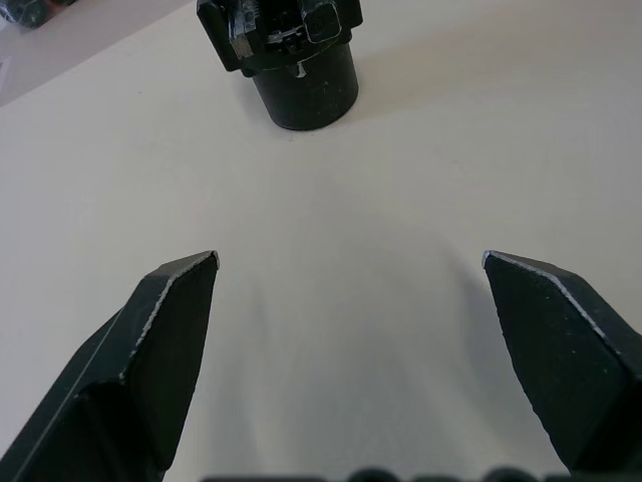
Q: does point (266,27) sit further than 8 centimeters away from the lens
Reply YES or NO.
A: YES
Q: Point (18,22) and point (329,321): which one is nearer to the camera?
A: point (329,321)
Q: Quick one: depth of point (380,106), in cm? A rough figure will do. Number only.
A: 19
Q: Guess how far point (251,363) is from the lens. Measure in cm. A rough figure will do. Number only.
A: 13
